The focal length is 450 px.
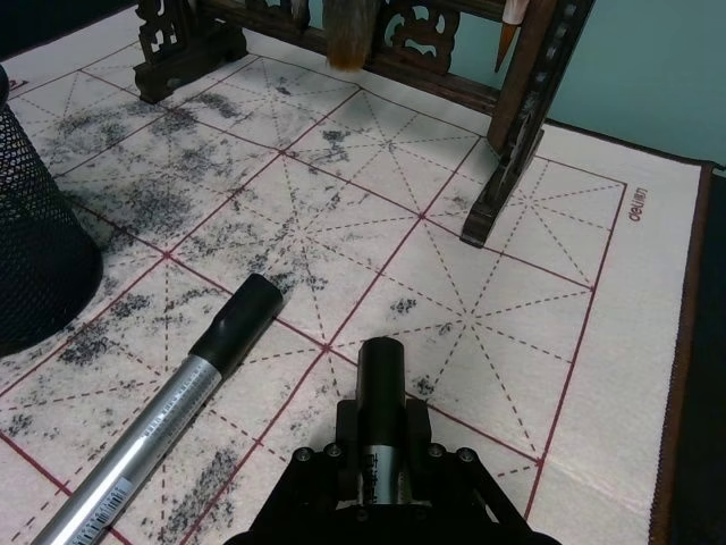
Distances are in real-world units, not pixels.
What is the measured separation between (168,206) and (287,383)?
133 mm

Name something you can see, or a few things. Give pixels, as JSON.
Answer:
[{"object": "water-based marker", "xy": [383, 379]}]

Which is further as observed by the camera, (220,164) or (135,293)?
(220,164)

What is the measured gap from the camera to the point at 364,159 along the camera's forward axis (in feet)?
0.941

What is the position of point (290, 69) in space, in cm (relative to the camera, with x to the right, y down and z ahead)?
(-5.8, -16.3, 35.3)

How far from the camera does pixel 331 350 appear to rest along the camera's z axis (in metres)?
0.203

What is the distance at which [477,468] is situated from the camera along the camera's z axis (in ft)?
0.434

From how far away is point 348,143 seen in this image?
11.70 inches

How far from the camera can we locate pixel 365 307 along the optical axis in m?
0.218

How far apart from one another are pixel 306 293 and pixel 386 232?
5.9cm

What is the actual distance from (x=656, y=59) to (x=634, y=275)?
0.155 metres

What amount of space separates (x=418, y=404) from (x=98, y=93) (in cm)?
32.3

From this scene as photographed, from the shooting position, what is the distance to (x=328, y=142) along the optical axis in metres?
0.296

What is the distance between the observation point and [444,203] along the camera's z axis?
266mm

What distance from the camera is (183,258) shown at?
0.760 feet

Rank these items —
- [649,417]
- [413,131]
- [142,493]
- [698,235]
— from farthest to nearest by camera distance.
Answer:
[413,131] > [698,235] > [649,417] > [142,493]

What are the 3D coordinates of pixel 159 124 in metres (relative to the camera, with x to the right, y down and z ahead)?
(-0.140, -0.102, 0.302)
